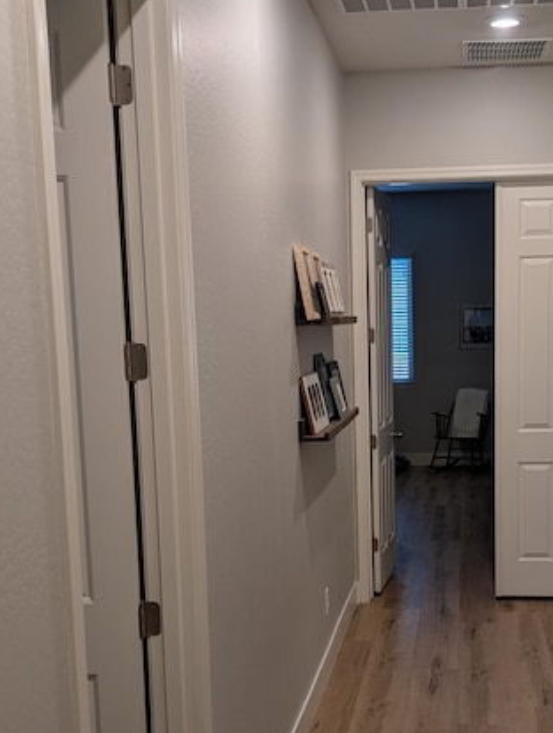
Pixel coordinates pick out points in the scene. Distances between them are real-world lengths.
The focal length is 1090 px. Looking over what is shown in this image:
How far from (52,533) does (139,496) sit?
800 millimetres

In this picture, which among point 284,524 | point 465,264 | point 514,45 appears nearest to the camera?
point 284,524

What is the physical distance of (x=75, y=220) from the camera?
2.38m

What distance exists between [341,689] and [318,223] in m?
1.95

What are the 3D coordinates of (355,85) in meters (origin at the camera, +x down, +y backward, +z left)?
(-1.41, -5.70, -0.41)

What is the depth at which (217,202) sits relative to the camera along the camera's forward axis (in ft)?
9.10

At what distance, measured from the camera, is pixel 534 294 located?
219 inches

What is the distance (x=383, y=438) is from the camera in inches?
242

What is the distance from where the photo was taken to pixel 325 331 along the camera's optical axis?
4717 mm

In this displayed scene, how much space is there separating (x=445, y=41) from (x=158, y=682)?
140 inches

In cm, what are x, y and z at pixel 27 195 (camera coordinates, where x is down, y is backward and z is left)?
(-23, -156, 34)

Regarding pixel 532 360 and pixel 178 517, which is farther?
pixel 532 360

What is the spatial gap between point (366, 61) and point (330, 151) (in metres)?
0.61

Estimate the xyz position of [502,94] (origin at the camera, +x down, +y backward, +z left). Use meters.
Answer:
(-1.35, -5.56, -1.13)

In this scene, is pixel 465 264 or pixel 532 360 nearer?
pixel 532 360

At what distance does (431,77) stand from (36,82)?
4.31 m

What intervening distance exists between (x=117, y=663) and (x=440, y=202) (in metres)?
8.76

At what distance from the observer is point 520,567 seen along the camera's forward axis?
5.67m

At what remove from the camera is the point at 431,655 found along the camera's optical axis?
15.7 ft

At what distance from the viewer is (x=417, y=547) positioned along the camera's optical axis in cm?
708

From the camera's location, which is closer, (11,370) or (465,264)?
(11,370)

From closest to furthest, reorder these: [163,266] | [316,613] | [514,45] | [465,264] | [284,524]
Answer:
[163,266]
[284,524]
[316,613]
[514,45]
[465,264]

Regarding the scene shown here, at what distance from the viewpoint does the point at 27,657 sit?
1499 millimetres
